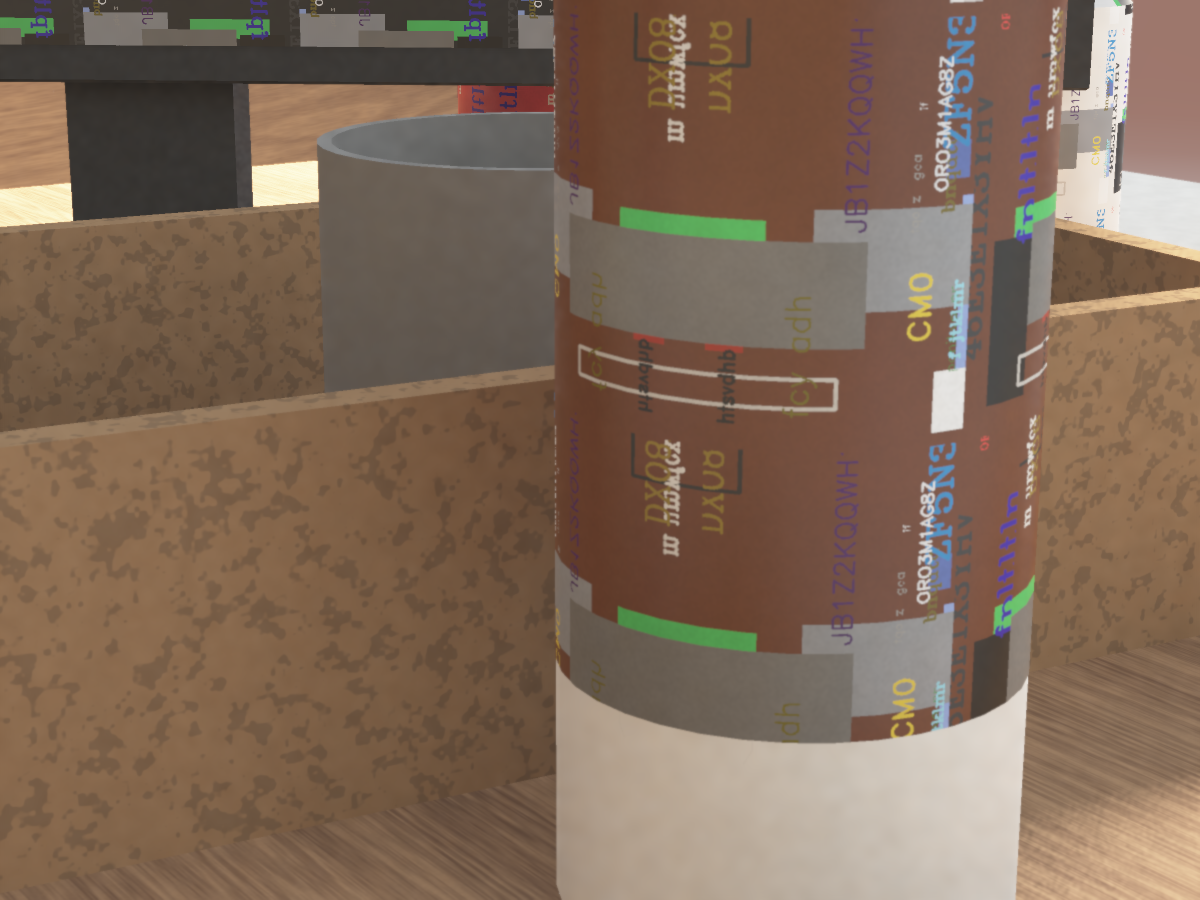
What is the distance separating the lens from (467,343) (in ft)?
1.445

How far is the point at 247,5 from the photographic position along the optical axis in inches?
27.83

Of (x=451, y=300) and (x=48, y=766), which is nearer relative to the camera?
(x=48, y=766)

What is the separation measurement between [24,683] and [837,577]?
0.440 feet

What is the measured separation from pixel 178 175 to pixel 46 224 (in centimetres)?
19.1

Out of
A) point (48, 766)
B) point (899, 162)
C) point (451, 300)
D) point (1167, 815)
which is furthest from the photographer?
point (451, 300)

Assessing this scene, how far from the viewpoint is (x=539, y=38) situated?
70.5cm

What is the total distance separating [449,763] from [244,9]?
0.372 meters

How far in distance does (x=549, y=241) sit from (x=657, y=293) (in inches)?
4.74

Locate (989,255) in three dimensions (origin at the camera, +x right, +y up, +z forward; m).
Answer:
(0.055, 0.027, 0.315)

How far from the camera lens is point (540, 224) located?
432 millimetres

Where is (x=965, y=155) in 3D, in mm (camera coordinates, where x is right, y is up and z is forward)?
(50, 41, 308)

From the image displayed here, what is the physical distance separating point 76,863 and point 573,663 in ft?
0.307

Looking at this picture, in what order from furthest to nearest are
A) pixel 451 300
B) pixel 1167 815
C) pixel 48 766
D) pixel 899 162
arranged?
1. pixel 451 300
2. pixel 1167 815
3. pixel 48 766
4. pixel 899 162

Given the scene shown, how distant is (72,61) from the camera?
2.345 feet

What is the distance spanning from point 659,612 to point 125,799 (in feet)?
0.343

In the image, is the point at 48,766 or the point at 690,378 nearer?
the point at 690,378

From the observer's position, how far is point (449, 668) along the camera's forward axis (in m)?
0.397

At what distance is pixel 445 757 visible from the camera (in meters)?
0.401

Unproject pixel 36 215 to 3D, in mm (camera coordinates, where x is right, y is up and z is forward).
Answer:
(-253, 105, 1004)

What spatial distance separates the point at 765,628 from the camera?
322mm

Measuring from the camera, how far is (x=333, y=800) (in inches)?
15.45
